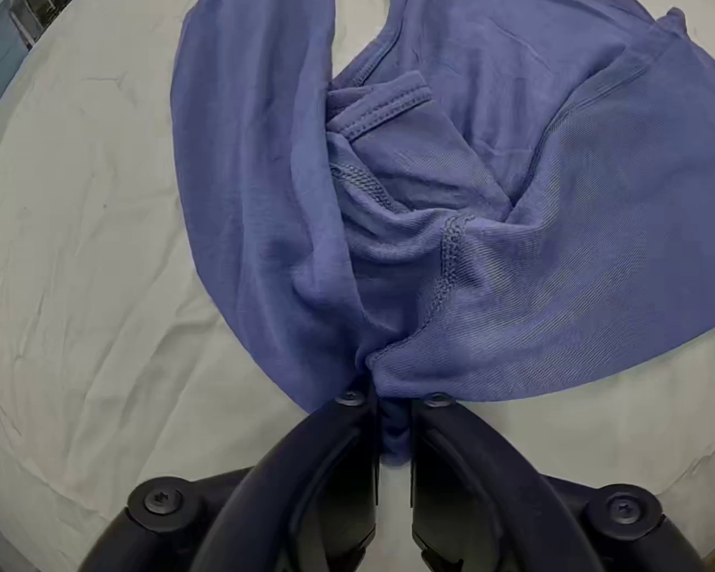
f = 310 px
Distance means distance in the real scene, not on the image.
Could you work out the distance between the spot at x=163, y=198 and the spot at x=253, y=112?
Approximately 7.5 centimeters.
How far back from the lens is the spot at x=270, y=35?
Approximately 16.1 centimeters.
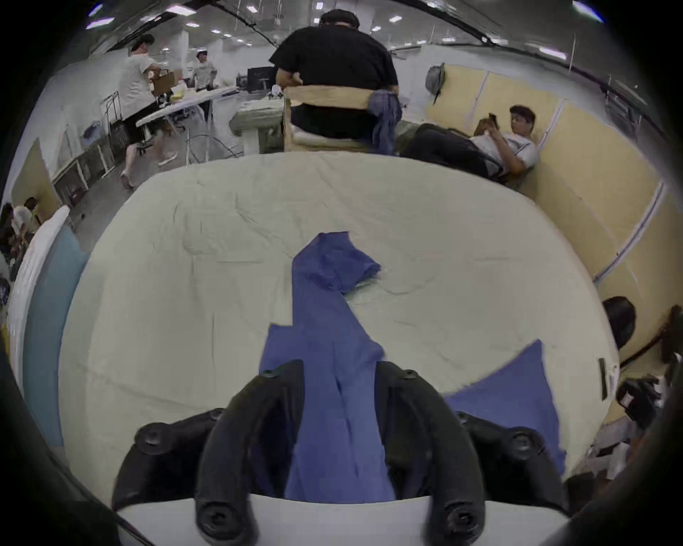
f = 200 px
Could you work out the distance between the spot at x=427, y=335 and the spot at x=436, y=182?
Approximately 54.9 centimeters.
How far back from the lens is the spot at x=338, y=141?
Approximately 87.2 centimeters.
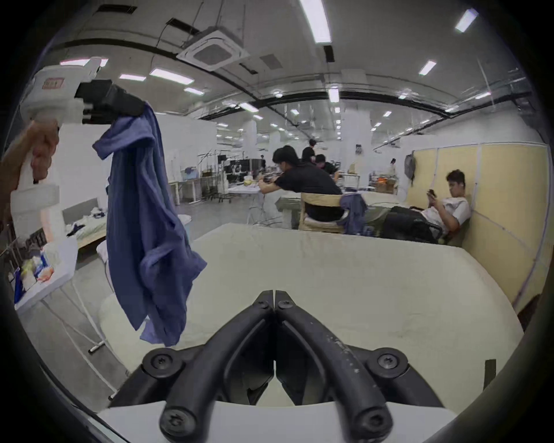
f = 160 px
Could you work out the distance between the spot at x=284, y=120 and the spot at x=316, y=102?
Approximately 167.2 centimeters.
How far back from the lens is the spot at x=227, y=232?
Approximately 114.8 centimeters.
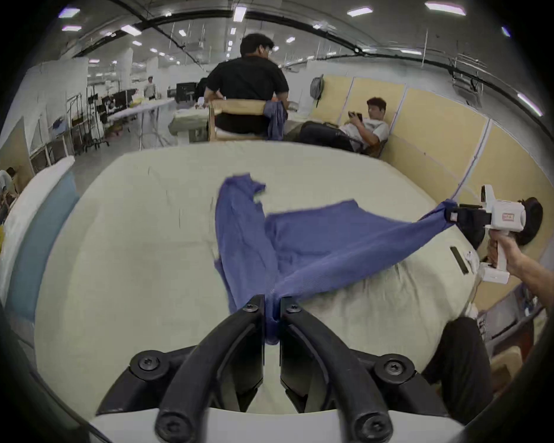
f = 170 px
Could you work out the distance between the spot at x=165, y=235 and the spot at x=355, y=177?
Approximately 80.6 centimeters.
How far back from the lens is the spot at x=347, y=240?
Approximately 39.0 centimeters.
